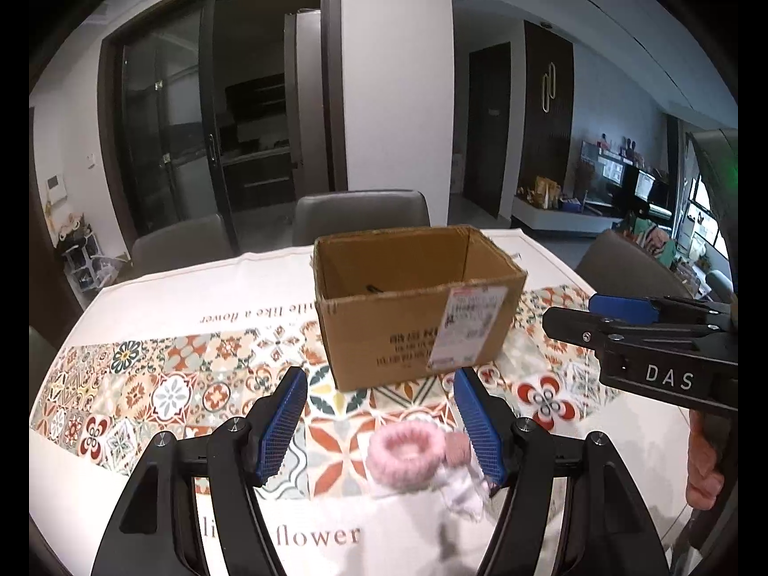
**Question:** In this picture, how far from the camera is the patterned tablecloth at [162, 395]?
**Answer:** 31.1 centimeters

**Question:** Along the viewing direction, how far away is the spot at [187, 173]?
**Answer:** 202.1 centimeters

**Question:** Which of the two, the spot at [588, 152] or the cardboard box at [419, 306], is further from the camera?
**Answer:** the spot at [588, 152]

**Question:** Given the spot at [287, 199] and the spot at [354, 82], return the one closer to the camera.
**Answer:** the spot at [354, 82]

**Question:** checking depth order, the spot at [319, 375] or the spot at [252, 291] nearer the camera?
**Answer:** the spot at [319, 375]

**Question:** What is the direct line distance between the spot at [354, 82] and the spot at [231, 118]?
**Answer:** 263.5 centimeters

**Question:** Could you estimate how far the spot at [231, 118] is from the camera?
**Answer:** 251.6 centimeters

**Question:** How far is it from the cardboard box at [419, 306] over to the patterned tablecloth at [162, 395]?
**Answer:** 41.3 centimeters

